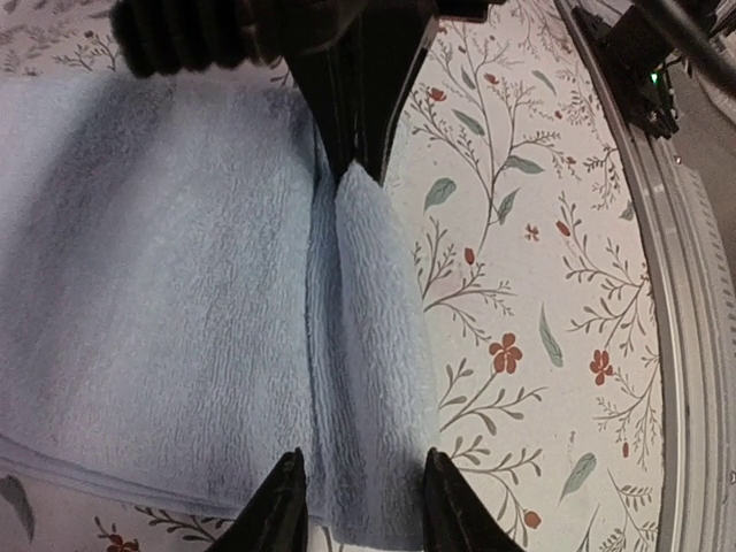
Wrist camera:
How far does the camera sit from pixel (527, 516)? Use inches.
The camera is 5.4 in from pixel (527, 516).

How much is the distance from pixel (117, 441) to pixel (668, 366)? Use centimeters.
Estimated: 28.5 cm.

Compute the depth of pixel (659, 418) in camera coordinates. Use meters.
Maybe 0.174 m.

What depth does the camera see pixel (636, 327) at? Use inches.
I'd estimate 7.6 in.

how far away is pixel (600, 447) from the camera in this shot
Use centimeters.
About 15.8 cm.

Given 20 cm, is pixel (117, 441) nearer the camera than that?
Yes.

